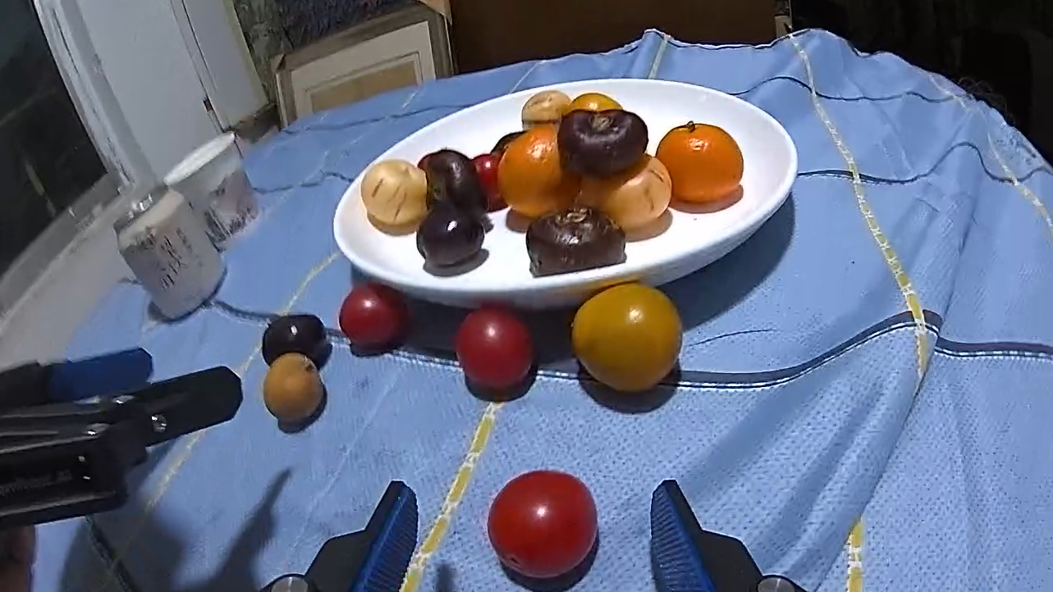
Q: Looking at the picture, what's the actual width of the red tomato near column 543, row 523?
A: Close to 3.0 centimeters.
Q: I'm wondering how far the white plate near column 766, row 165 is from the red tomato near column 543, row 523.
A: 21.6 centimeters
